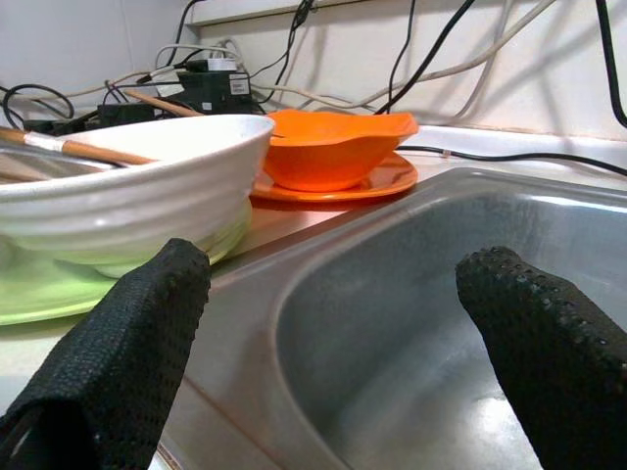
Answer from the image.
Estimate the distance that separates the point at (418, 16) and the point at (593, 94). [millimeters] 230mm
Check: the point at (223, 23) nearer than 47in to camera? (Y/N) Y
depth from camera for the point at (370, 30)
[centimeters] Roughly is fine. 57cm
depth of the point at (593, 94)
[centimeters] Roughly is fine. 42cm
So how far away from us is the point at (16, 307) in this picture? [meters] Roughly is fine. 0.16m
